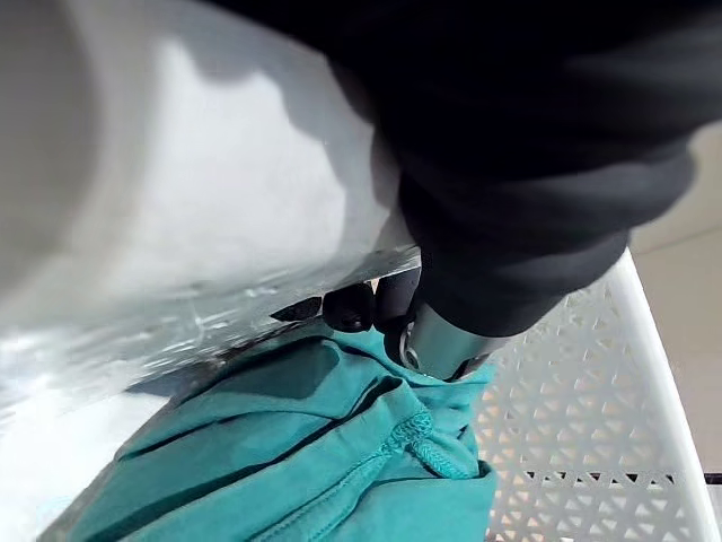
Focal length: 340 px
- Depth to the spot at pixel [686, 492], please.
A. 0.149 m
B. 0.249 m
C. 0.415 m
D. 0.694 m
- A
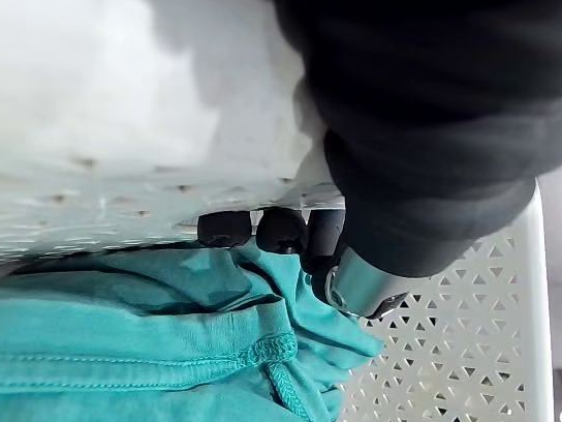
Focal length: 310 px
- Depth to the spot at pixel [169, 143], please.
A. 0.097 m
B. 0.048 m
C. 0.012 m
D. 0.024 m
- B
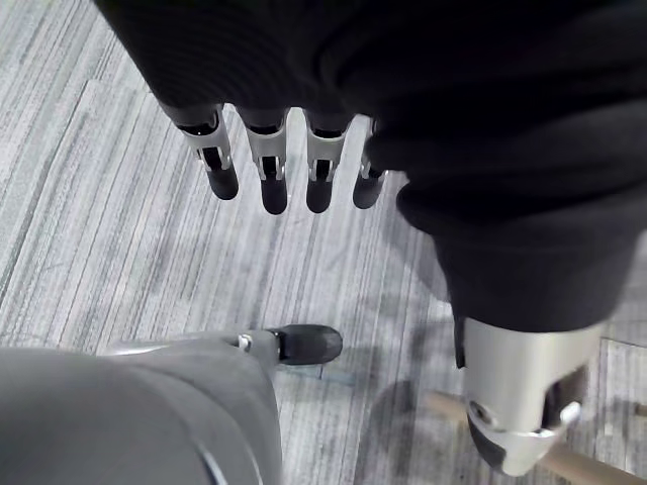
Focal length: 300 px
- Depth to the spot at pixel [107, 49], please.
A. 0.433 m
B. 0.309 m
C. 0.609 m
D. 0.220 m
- C
